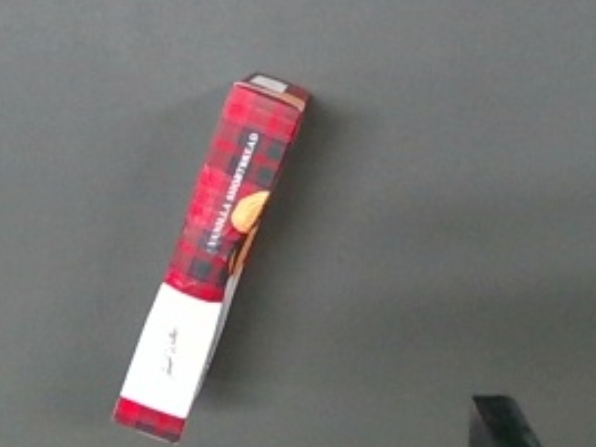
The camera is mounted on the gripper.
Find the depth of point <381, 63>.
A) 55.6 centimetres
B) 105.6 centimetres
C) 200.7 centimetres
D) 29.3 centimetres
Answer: A
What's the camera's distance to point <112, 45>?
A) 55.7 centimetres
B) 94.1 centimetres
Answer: A
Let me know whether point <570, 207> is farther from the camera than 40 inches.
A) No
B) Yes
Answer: A
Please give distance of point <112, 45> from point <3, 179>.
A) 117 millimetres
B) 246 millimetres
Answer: A
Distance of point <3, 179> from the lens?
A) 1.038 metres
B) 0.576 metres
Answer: B
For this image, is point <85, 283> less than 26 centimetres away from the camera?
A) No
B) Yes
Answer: A
